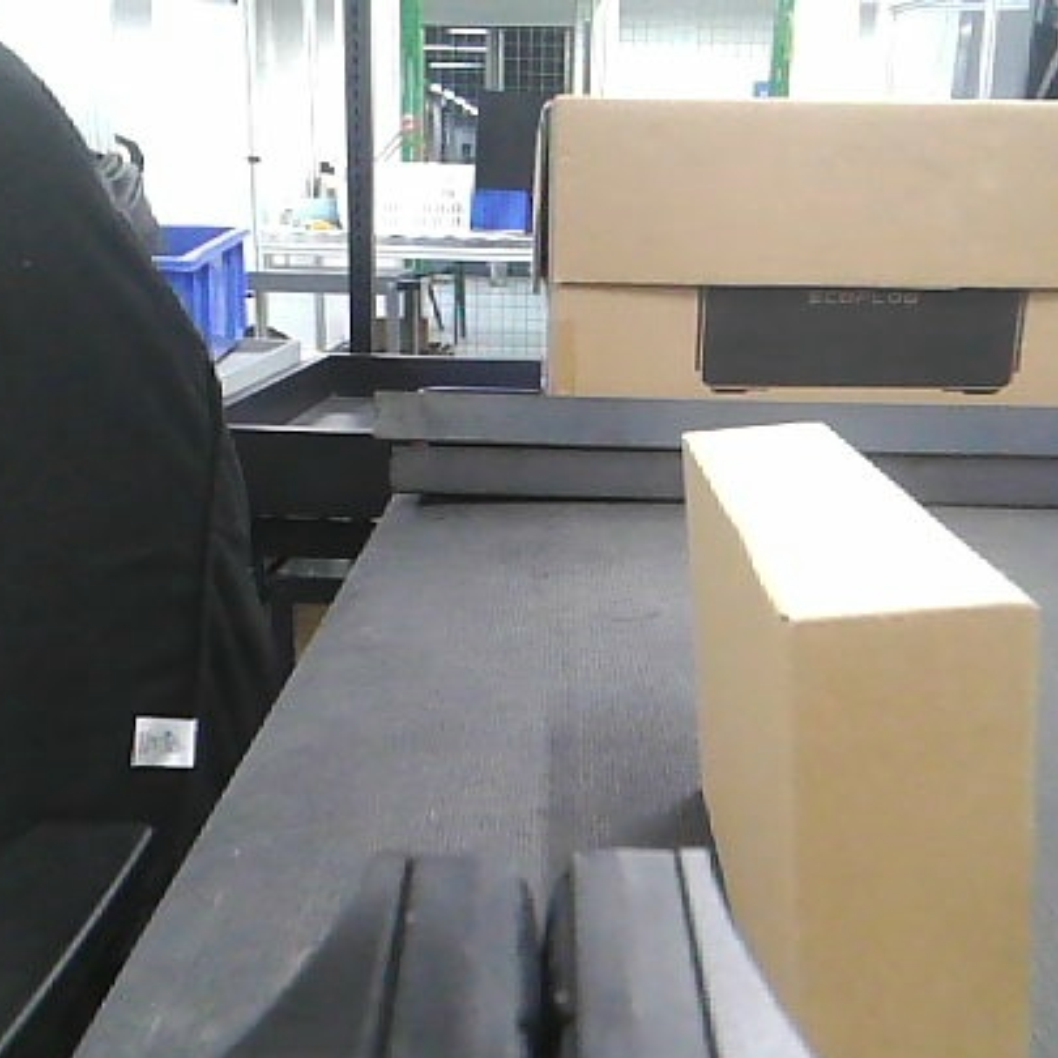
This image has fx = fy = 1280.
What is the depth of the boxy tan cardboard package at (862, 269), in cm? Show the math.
Real size: about 21.3 cm
Endpoints: (861, 399), (864, 106)
Apparent size = sqrt((864 - 861)^2 + (399 - 106)^2) = 293 px
Depth = focal length * real size / apparent size = 1280 * 21.3 / 293 = 93.1 cm
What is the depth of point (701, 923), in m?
0.094
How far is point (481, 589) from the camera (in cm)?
79.5
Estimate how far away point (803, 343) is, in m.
0.983
